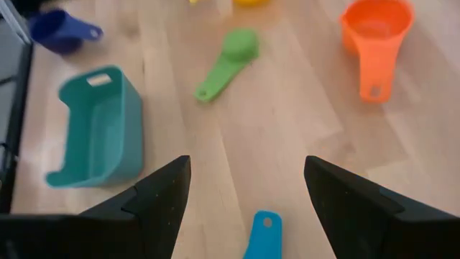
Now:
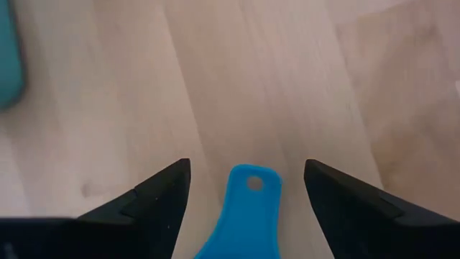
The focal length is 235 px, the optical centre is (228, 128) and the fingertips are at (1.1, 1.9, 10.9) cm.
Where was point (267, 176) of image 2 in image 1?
[274, 217]
